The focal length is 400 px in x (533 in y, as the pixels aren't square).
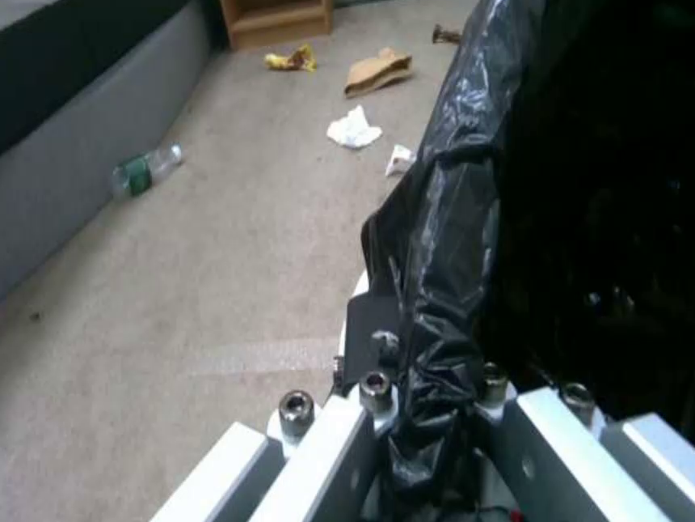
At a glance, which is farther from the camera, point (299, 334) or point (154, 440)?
point (299, 334)

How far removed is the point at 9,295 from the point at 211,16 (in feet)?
3.481

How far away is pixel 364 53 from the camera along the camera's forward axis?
1338mm

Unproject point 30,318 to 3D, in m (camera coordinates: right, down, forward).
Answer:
(-0.579, 0.079, 0.714)

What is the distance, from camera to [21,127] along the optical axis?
2.383 ft

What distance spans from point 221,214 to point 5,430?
1.446 ft

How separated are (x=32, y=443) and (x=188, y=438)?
0.769ft

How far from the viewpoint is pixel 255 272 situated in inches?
27.67

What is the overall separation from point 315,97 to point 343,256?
0.590 meters

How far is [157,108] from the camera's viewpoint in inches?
43.21

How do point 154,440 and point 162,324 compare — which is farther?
point 162,324

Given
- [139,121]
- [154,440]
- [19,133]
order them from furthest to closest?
[139,121] → [19,133] → [154,440]

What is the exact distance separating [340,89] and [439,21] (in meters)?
0.525

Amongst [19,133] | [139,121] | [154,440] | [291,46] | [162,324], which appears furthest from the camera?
[291,46]

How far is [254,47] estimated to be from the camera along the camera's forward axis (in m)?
1.535

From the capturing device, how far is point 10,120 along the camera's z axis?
70.6 cm

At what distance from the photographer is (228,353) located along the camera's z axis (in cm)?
59.4

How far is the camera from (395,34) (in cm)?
141.4

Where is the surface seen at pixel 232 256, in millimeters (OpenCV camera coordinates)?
(-217, -6, 744)

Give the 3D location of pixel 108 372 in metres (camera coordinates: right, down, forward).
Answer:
(-0.371, 0.130, 0.605)

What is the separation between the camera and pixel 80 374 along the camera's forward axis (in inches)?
24.08

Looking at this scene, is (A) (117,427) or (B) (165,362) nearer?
(A) (117,427)

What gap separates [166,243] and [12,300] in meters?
0.294
